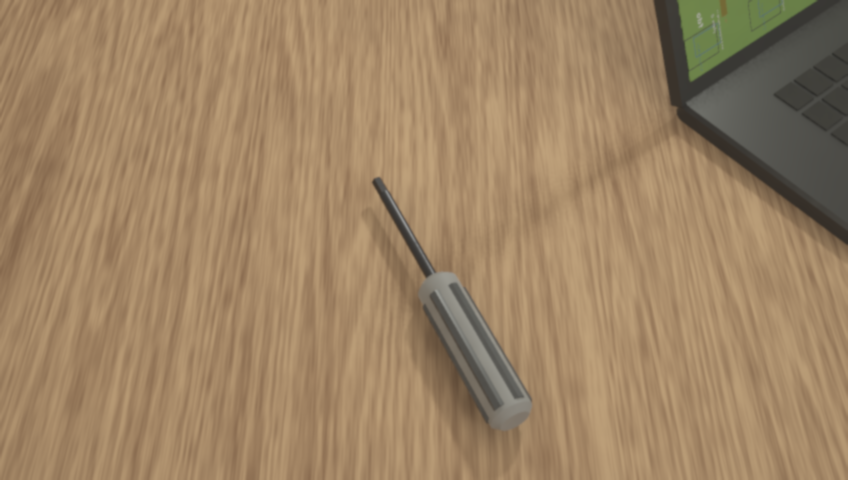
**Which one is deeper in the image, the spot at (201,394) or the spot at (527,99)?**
the spot at (527,99)

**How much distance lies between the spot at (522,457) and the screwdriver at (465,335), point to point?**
2 inches

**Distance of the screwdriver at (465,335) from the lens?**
16 inches

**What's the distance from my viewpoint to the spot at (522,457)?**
15 inches

